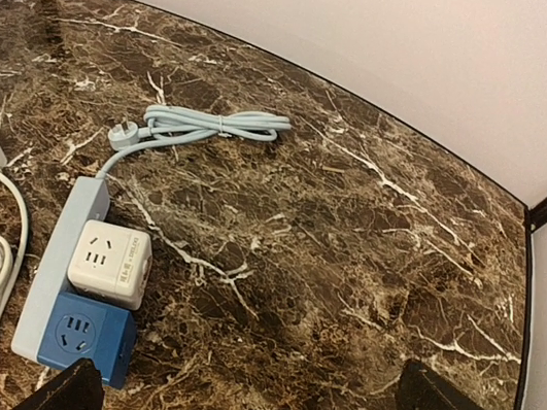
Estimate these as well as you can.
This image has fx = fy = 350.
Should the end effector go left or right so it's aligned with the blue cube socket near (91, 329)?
Left.

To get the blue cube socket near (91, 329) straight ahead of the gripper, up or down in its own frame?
Down.

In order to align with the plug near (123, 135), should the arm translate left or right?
Left.

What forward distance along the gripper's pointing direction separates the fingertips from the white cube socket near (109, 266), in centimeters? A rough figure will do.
15 centimetres.

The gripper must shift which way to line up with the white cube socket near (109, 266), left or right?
Left.

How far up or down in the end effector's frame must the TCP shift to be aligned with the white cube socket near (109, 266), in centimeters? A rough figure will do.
Down 7 centimetres.

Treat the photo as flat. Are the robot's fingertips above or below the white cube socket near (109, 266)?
Below.

